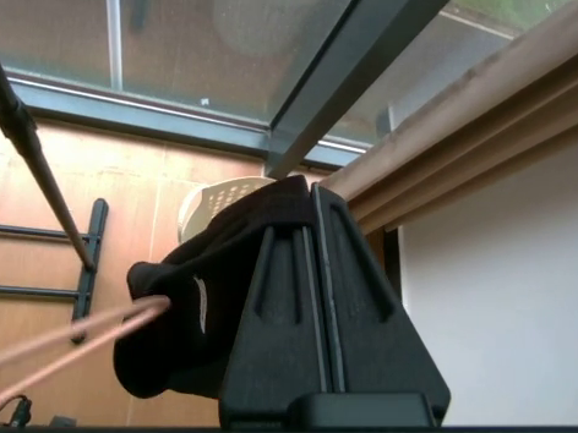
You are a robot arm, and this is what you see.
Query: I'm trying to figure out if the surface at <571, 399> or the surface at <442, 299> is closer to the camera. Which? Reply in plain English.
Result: In this photo, of the surface at <571, 399> and the surface at <442, 299>, the one closer to the camera is the surface at <571, 399>.
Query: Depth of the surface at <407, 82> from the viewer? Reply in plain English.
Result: Seen from the camera, the surface at <407, 82> lies at a depth of 113.5 centimeters.
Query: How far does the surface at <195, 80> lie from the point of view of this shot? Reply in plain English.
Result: The picture puts the surface at <195, 80> at a depth of 119.8 centimeters.
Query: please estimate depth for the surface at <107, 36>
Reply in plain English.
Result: From the look of it, the surface at <107, 36> is 103.3 centimeters from the camera.
